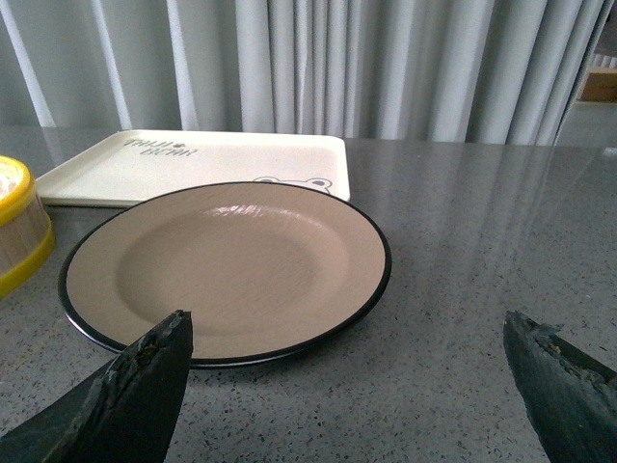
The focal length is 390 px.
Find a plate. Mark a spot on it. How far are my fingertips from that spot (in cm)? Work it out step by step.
Where the fingertips would meet: pixel (338, 322), depth ≈ 10.0 cm
Plate: pixel (275, 265), depth ≈ 30.4 cm
Ahead = object depth - fingertip depth = 30.4 - 10.0 = 20.4 cm
Right of the fingertips ≈ -3.4 cm
Down from the fingertips ≈ 0.1 cm
Distance = √(ahead² + right² + down²) = √(20.4² + (-3.4)² + 0.1²) = 20.7 cm
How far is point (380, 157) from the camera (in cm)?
61.1
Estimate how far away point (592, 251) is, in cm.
37.6
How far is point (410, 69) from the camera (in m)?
0.631
